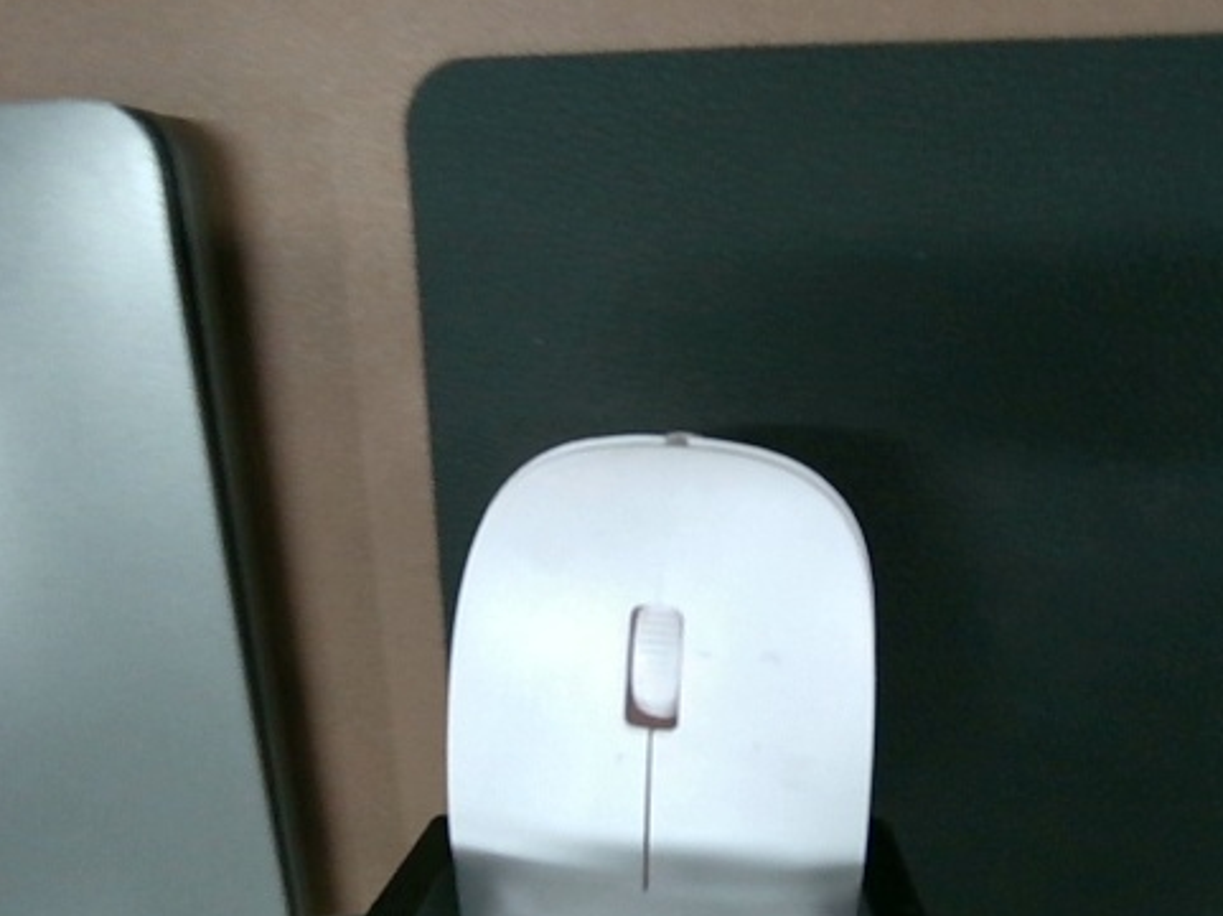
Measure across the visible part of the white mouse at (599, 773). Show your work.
Physical size ≈ 5.4 cm
Opposite edges: (450, 769), (869, 782)
Apparent size = sqrt((869 - 450)^2 + (782 - 769)^2) = 419 px
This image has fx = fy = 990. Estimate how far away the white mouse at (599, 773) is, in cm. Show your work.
Depth = focal length * physical size / apparent size = 990 * 5.4 / 419 = 12.8 cm
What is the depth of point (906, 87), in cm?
14.3
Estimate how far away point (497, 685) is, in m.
0.125
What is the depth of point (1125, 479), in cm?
15.2
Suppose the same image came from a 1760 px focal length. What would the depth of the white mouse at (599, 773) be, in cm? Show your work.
Depth = focal length * physical size / apparent size = 1760 * 5.4 / 419 = 22.7 cm
